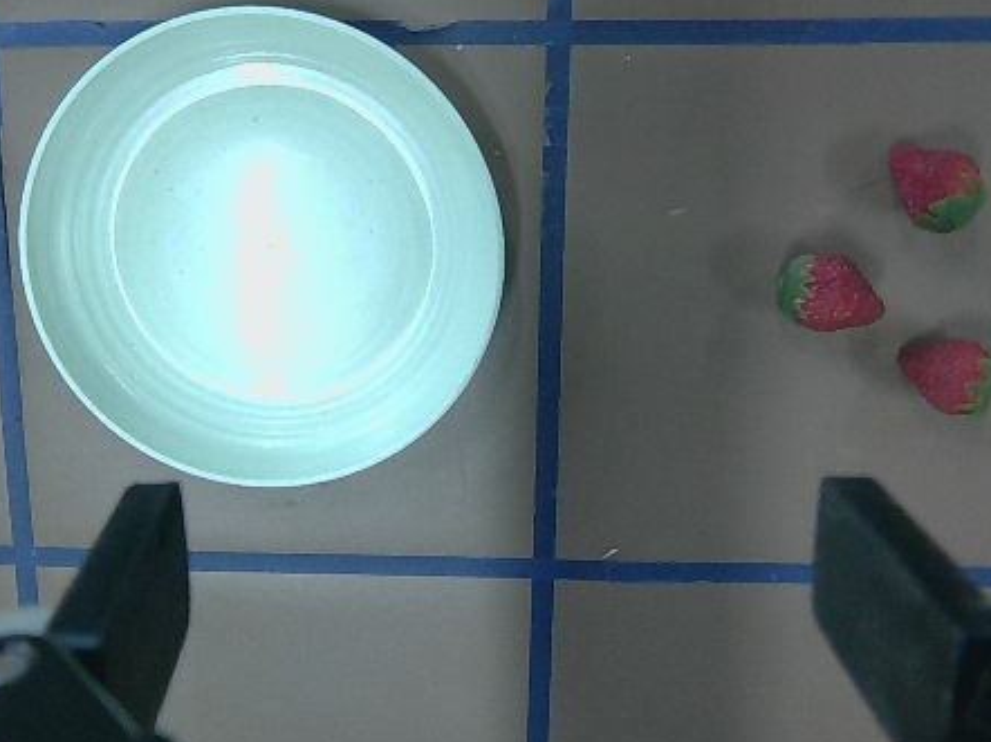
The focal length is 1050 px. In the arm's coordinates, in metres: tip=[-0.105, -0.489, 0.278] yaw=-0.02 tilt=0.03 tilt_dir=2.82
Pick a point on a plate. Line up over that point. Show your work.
Plate: at (263, 249)
Spot straight below the gripper: (488, 214)
Error right in the picture ≈ -0.094 m
Error up in the picture ≈ -0.016 m
Picture right, in the arm's axes = (cos(yaw), sin(yaw)) = (cos(-0.02), sin(-0.02)) = (1.000, -0.020)
Picture up, in the arm's axes = (-sin(yaw), cos(yaw)) = (0.020, 1.000)
Move = error right × picture right + error up × picture up = -0.094 × (1.000, -0.020) + (-0.016) × (0.020, 1.000) = (-0.094, -0.014) m
Goal = tip + move = (-0.105, -0.489) + (-0.094, -0.014) = (-0.199, -0.503) m
Distance to move = √((-0.094)² + (-0.014)²) = 0.095 m
Lined up before moving (within 0.02 m)? 0.095 ≥ 0.02, so no
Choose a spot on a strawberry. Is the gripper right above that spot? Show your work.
Strawberry: at (826, 294)
Spot straight below the gripper: (488, 214)
Error right in the picture ≈ 0.131 m
Error up in the picture ≈ -0.031 m
Picture right, in the arm's axes = (cos(yaw), sin(yaw)) = (cos(-0.02), sin(-0.02)) = (1.000, -0.020)
Picture up, in the arm's axes = (-sin(yaw), cos(yaw)) = (0.020, 1.000)
Move = error right × picture right + error up × picture up = 0.131 × (1.000, -0.020) + (-0.031) × (0.020, 1.000) = (0.130, -0.034) m
Goal = tip + move = (-0.105, -0.489) + (0.130, -0.034) = (0.025, -0.523) m
Distance to move = √(0.130² + (-0.034)²) = 0.134 m
Lined up (within 0.02 m)? 0.134 ≥ 0.02, so no
